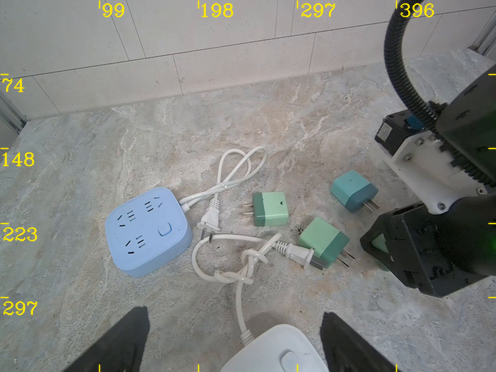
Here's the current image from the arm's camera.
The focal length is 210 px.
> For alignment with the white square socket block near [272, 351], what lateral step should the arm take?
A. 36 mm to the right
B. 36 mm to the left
A
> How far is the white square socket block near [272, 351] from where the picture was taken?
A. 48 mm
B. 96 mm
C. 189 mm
C
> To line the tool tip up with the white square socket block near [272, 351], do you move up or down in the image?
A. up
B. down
B
